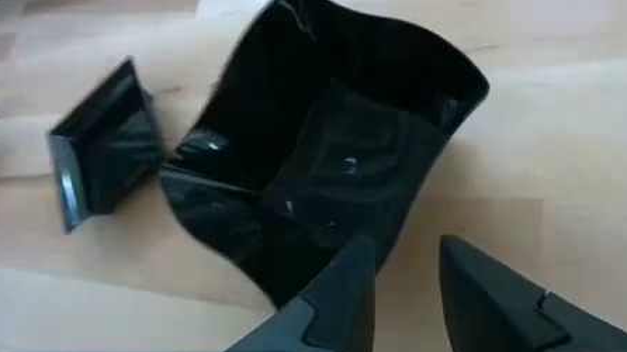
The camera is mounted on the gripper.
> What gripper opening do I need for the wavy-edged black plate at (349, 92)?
3.0 inches
